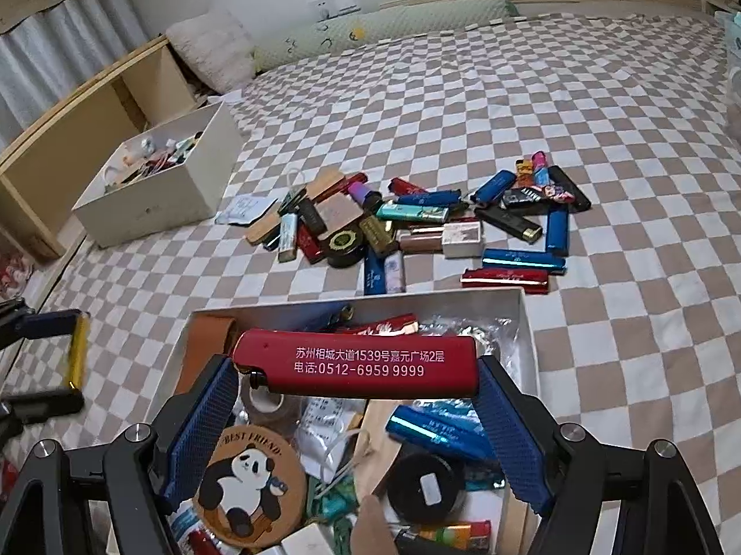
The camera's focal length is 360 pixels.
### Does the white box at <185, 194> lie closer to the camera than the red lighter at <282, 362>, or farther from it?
farther

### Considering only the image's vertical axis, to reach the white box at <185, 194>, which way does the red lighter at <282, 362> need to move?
up

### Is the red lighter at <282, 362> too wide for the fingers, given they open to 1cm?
yep

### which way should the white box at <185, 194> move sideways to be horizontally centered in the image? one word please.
right

